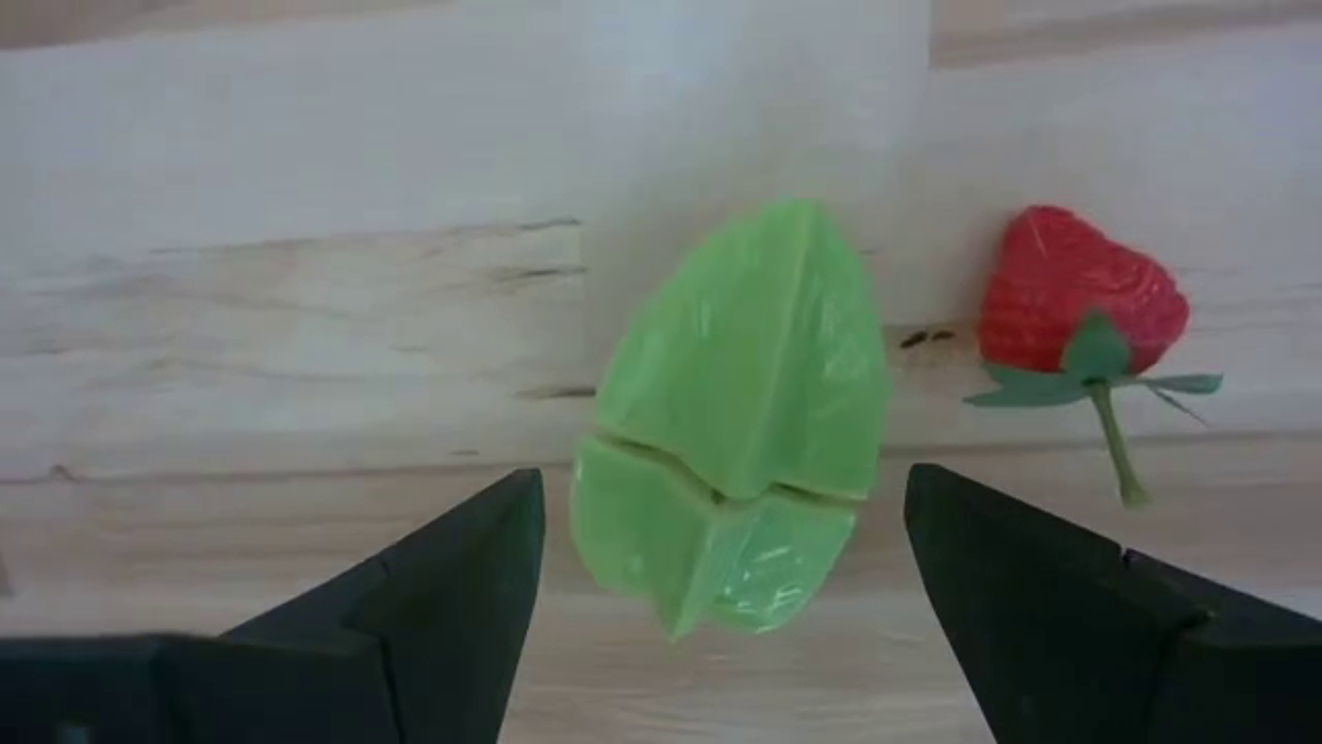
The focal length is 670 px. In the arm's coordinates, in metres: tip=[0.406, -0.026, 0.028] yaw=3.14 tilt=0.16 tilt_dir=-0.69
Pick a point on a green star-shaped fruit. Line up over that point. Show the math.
Green star-shaped fruit: at (738, 420)
Going straight down, the gripper lands at: (729, 490)
Error right in the image ≈ 0.001 m
Error up in the image ≈ 0.013 m
Image right, in the arm's axes = (cos(yaw), sin(yaw)) = (cos(3.14), sin(3.14)) = (-1.000, 0.002)
Image up, in the arm's axes = (-sin(yaw), cos(yaw)) = (-0.002, -1.000)
Move = error right × image right + error up × image up = 0.001 × (-1.000, 0.002) + 0.013 × (-0.002, -1.000) = (-0.001, -0.013) m
Goal = tip + move = (0.406, -0.026) + (-0.001, -0.013) = (0.405, -0.039) m
Length of the move = √((-0.001)² + (-0.013)²) = 0.013 m
Lined up to begin with (within 0.02 m)? 0.013 < 0.02, so yes
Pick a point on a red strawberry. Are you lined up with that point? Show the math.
Red strawberry: at (1077, 304)
Going straight down, the gripper lands at: (729, 490)
Error right in the image ≈ 0.055 m
Error up in the image ≈ 0.030 m
Image right, in the arm's axes = (cos(yaw), sin(yaw)) = (cos(3.14), sin(3.14)) = (-1.000, 0.002)
Image up, in the arm's axes = (-sin(yaw), cos(yaw)) = (-0.002, -1.000)
Move = error right × image right + error up × image up = 0.055 × (-1.000, 0.002) + 0.030 × (-0.002, -1.000) = (-0.055, -0.030) m
Goal = tip + move = (0.406, -0.026) + (-0.055, -0.030) = (0.351, -0.056) m
Length of the move = √((-0.055)² + (-0.030)²) = 0.063 m
Lined up (within 0.02 m)? 0.063 ≥ 0.02, so no
